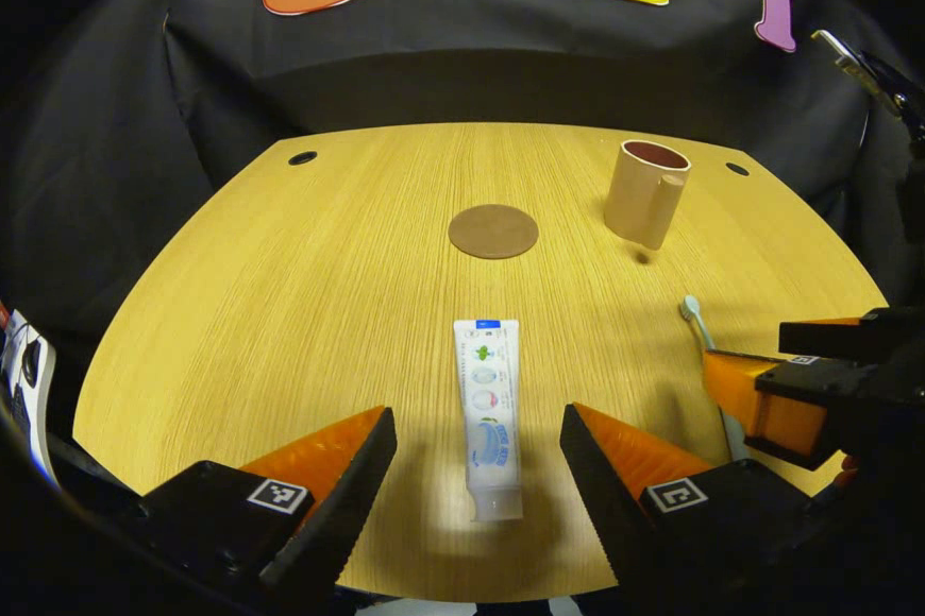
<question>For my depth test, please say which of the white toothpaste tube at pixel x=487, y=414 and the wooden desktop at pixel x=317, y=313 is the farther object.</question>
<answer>the wooden desktop</answer>
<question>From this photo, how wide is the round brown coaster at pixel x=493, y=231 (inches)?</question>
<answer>3.3 in</answer>
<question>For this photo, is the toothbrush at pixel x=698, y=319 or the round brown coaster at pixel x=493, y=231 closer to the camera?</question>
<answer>the toothbrush</answer>
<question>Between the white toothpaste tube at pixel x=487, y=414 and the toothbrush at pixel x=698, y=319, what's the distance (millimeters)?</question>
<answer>181 mm</answer>
